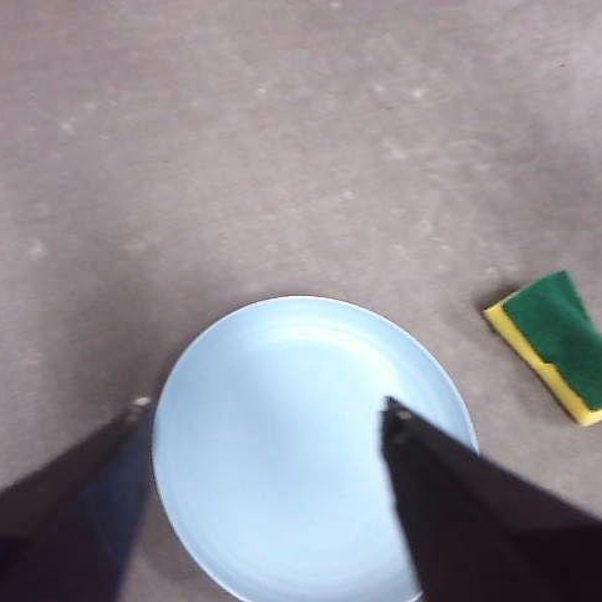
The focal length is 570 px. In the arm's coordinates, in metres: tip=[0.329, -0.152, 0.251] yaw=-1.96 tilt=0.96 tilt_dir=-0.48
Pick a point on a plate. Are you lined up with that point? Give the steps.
Plate: pixel (276, 494)
Where the gripper would land if lowered straight down: (219, 572)
Offset right in the image: about 0.034 m
Offset up in the image: about 0.046 m
Image right, in the arm's axes = (cos(yaw), sin(yaw)) = (cos(-1.96), sin(-1.96)) = (-0.379, -0.925)
Image up, in the arm's axes = (-sin(yaw), cos(yaw)) = (0.925, -0.379)
Move = offset right * image right + offset up * image up = 0.034 * (-0.379, -0.925) + 0.046 * (0.925, -0.379) = (0.030, -0.049) m
New position = tip + move = (0.329, -0.152) + (0.030, -0.049) = (0.359, -0.201) m
Length of the move = sqrt(0.030^2 + (-0.049)^2) = 0.057 m
Lined up (within 0.02 m)? 0.057 >= 0.02, so no
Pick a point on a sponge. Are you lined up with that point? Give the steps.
Sponge: pixel (593, 373)
Where the gripper would land if lowered straight down: (219, 572)
Offset right in the image: about 0.251 m
Offset up in the image: about 0.127 m
Image right, in the arm's axes = (cos(yaw), sin(yaw)) = (cos(-1.96), sin(-1.96)) = (-0.379, -0.925)
Image up, in the arm's axes = (-sin(yaw), cos(yaw)) = (0.925, -0.379)
Move = offset right * image right + offset up * image up = 0.251 * (-0.379, -0.925) + 0.127 * (0.925, -0.379) = (0.022, -0.280) m
New position = tip + move = (0.329, -0.152) + (0.022, -0.280) = (0.351, -0.432) m
Length of the move = sqrt(0.022^2 + (-0.280)^2) = 0.281 m
Lined up (within 0.02 m)? 0.281 >= 0.02, so no
